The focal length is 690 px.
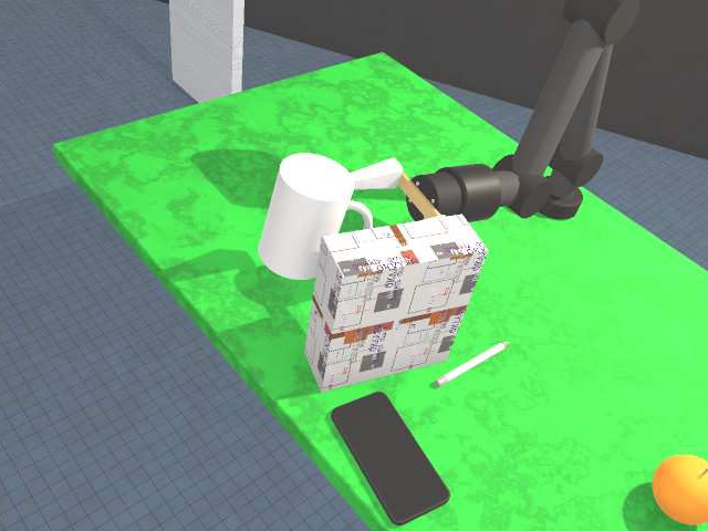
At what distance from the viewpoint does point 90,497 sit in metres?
1.474

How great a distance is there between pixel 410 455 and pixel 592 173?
576 mm

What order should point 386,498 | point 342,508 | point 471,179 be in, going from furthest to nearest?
point 342,508, point 471,179, point 386,498

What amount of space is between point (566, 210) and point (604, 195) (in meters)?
1.581

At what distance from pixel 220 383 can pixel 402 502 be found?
3.528 ft

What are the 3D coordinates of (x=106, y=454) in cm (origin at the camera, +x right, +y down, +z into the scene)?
(-55.3, 42.3, 154.9)

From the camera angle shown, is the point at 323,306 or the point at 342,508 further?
the point at 342,508

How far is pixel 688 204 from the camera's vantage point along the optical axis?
8.545 ft

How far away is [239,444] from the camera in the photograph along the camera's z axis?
1612 millimetres

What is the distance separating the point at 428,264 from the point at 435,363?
0.198m

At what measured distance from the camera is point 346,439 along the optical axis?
0.768 metres

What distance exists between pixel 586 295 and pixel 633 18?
0.387 m

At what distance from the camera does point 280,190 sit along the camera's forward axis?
708mm

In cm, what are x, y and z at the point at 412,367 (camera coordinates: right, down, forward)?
(7.3, 12.8, 85.7)

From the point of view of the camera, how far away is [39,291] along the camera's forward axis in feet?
6.080

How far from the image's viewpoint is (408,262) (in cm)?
70.9

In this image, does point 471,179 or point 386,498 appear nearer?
point 386,498

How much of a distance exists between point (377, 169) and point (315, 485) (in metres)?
0.956

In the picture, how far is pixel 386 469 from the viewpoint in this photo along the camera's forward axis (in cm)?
74.7

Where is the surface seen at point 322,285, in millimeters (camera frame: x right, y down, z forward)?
(-34, 22, 745)

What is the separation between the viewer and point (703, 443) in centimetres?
84.3

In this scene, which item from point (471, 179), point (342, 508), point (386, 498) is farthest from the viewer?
point (342, 508)
